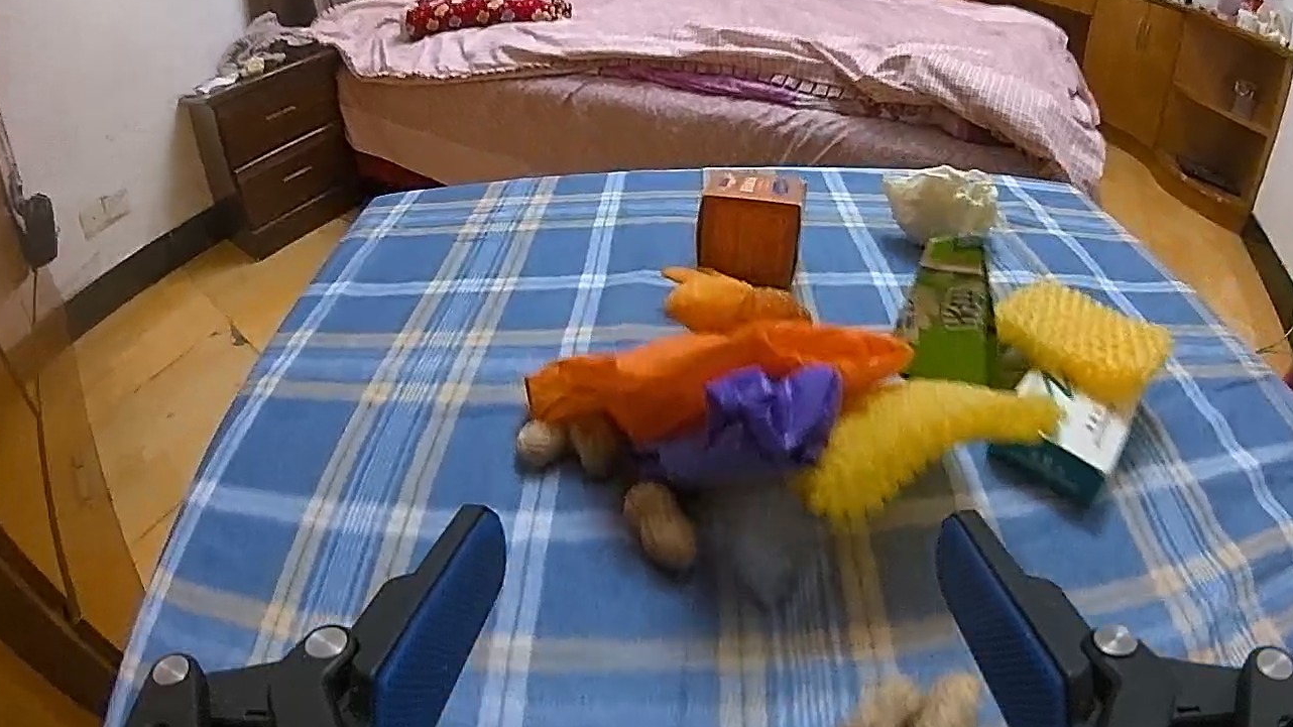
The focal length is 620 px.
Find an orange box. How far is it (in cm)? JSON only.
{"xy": [747, 229], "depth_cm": 29.1}
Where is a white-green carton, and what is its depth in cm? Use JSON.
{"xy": [1069, 445], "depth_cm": 19.6}
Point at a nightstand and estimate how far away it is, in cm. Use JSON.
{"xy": [266, 144], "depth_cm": 128.1}
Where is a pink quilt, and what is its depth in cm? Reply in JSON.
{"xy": [712, 32], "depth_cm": 102.4}
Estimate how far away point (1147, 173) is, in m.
2.203
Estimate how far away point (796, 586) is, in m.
0.178
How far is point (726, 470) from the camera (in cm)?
17.0
